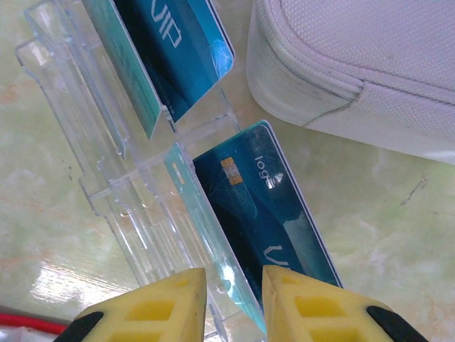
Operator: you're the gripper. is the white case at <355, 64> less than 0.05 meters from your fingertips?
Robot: No
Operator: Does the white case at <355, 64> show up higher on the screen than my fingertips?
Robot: Yes
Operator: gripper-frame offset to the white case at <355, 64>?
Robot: Right: 0.049 meters, then up: 0.065 meters, then forward: 0.050 meters
